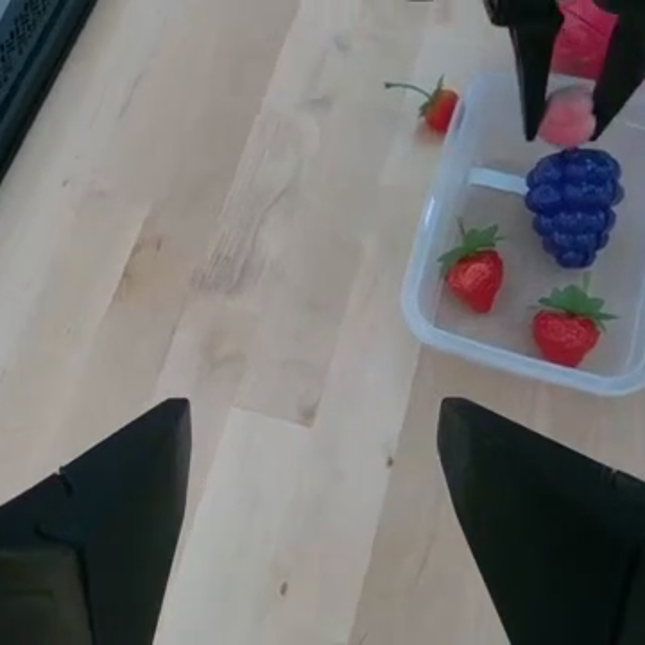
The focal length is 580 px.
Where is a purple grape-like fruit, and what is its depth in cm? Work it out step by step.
Position in the image: (574, 196)
Edges: (574, 149), (574, 267)
Size in pixels = 267 - 149 = 118 px
Physical size ≈ 6.3 cm
Depth = focal length * physical size / size in pixels = 580 * 6.3 / 118 = 31.0 cm
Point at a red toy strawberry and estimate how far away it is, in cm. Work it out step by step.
Position in the image: (570, 319)
Edges: (550, 296), (589, 350)
Size in pixels = sqrt((589 - 550)^2 + (350 - 296)^2) = 67 px
Physical size ≈ 3.4 cm
Depth = focal length * physical size / size in pixels = 580 * 3.4 / 67 = 29.4 cm
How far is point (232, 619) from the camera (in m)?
0.29
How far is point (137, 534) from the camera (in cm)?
7.5
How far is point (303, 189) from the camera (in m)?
0.38
